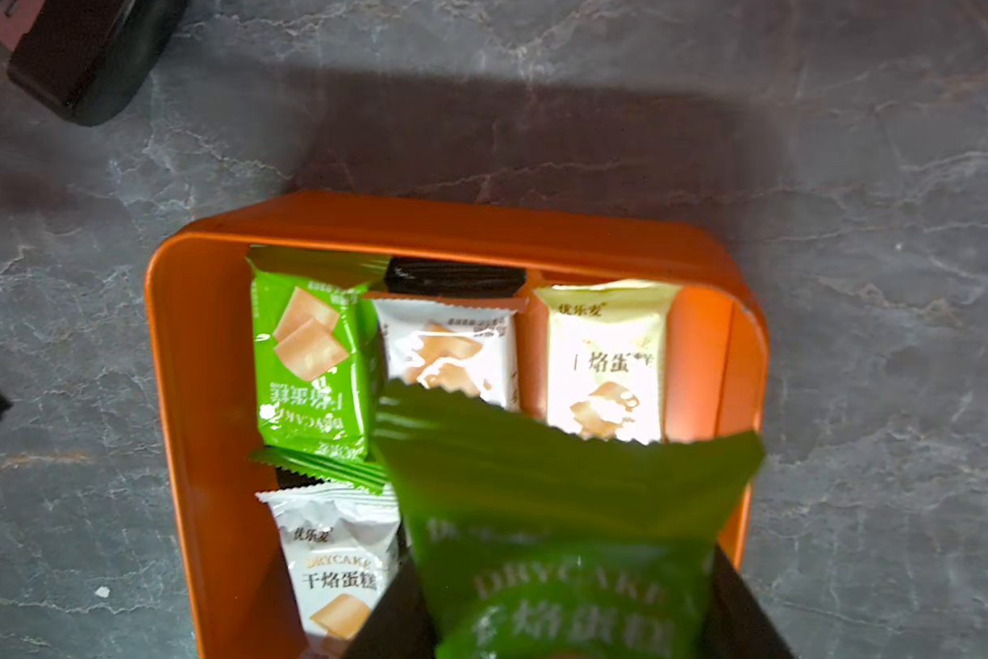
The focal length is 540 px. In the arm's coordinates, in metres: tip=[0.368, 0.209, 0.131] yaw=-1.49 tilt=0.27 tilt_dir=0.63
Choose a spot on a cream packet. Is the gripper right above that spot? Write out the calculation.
Cream packet: pixel (604, 319)
Where the gripper would land: (563, 570)
Offset right in the image ≈ 0.000 m
Offset up in the image ≈ 0.009 m
Image right, in the arm's axes = (cos(yaw), sin(yaw)) = (cos(-1.49), sin(-1.49)) = (0.081, -0.997)
Image up, in the arm's axes = (-sin(yaw), cos(yaw)) = (0.997, 0.081)
Move = offset right × image right + offset up × image up = 0.000 × (0.081, -0.997) + 0.009 × (0.997, 0.081) = (0.009, 0.001) m
New position = tip + move = (0.368, 0.209) + (0.009, 0.001) = (0.377, 0.210) m
Distance to move = √(0.009² + 0.001²) = 0.009 m
Lined up (within 0.02 m)? 0.009 < 0.02, so yes
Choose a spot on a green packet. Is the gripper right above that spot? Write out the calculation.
Green packet: pixel (319, 359)
Where the gripper would land: (563, 570)
Offset right in the image ≈ -0.100 m
Offset up in the image ≈ -0.005 m, after correcting for the viewing angle (in raw pixels, the point is above the landing spot)
Image right, in the arm's axes = (cos(yaw), sin(yaw)) = (cos(-1.49), sin(-1.49)) = (0.081, -0.997)
Image up, in the arm's axes = (-sin(yaw), cos(yaw)) = (0.997, 0.081)
Move = offset right × image right + offset up × image up = -0.100 × (0.081, -0.997) + (-0.005) × (0.997, 0.081) = (-0.013, 0.099) m
New position = tip + move = (0.368, 0.209) + (-0.013, 0.099) = (0.355, 0.308) m
Distance to move = √((-0.013)² + 0.099²) = 0.100 m
Lined up (within 0.02 m)? 0.100 ≥ 0.02, so no
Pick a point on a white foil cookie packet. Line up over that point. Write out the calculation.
White foil cookie packet: pixel (335, 523)
Where the gripper would land: (563, 570)
Offset right in the image ≈ -0.104 m
Offset up in the image ≈ -0.073 m, after correcting for the viewing angle (in raw pixels, the point is above the landing spot)
Image right, in the arm's axes = (cos(yaw), sin(yaw)) = (cos(-1.49), sin(-1.49)) = (0.081, -0.997)
Image up, in the arm's axes = (-sin(yaw), cos(yaw)) = (0.997, 0.081)
Move = offset right × image right + offset up × image up = -0.104 × (0.081, -0.997) + (-0.073) × (0.997, 0.081) = (-0.081, 0.098) m
New position = tip + move = (0.368, 0.209) + (-0.081, 0.098) = (0.287, 0.307) m
Distance to move = √((-0.081)² + 0.098²) = 0.127 m
Lined up before moving (within 0.02 m)? 0.127 ≥ 0.02, so no
